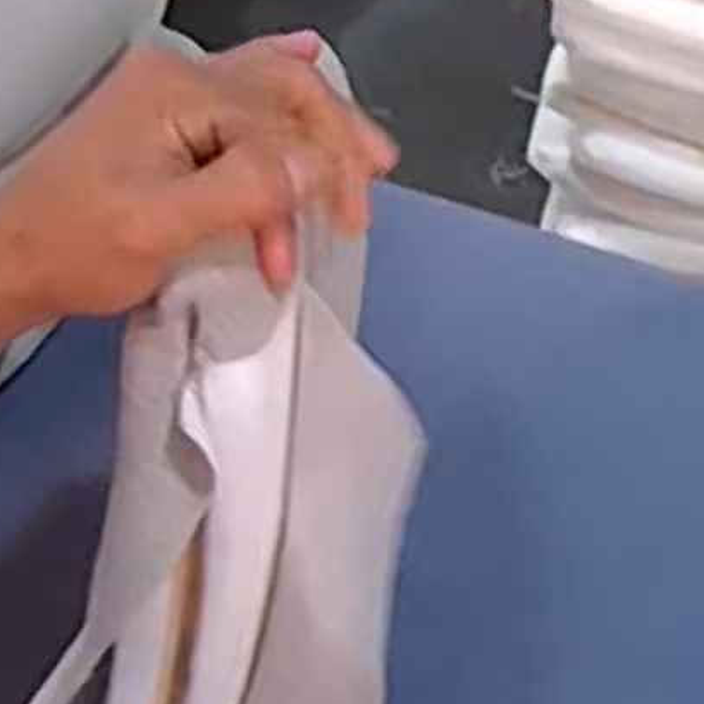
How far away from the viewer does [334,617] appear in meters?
0.54

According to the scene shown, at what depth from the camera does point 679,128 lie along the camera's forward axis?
1.50m

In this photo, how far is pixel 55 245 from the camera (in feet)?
1.40

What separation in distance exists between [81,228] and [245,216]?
0.05 meters

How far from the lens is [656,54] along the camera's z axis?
1443 mm

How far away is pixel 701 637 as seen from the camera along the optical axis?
859mm

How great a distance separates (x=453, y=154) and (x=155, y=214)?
182.0 centimetres

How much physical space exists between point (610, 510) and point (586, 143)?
30.67 inches

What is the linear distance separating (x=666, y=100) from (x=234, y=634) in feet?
3.57

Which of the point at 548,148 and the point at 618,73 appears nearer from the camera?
the point at 618,73

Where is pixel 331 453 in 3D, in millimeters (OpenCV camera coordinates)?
(-7, 37, 502)

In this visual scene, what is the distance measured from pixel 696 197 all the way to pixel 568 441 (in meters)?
0.73

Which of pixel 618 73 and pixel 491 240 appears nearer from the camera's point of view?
pixel 491 240

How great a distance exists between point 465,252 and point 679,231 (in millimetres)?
718

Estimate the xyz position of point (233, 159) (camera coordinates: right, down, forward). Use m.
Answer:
(-0.035, -0.058, 0.422)

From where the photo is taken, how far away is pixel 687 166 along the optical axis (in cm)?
153.5

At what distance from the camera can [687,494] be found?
91.0 centimetres

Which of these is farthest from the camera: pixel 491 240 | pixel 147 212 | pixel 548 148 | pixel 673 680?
pixel 548 148

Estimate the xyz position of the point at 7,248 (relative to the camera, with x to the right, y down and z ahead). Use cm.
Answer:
(-10.5, -3.1, 43.3)

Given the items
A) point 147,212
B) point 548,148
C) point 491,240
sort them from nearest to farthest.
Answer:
point 147,212, point 491,240, point 548,148

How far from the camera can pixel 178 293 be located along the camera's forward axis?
0.43 metres

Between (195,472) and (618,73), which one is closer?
(195,472)

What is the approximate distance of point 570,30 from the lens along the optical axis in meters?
1.47
